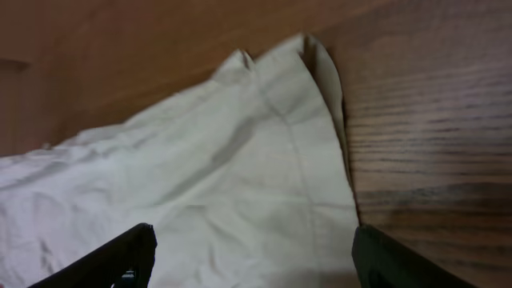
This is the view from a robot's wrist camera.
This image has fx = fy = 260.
How far should you strafe to line up with the cloth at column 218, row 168? Reply in plain English.

Roughly 29 millimeters left.

Report the distance the cloth lies ahead of the fingertips along the gripper's heading. Reply in plain English.

Estimated 109 millimeters.

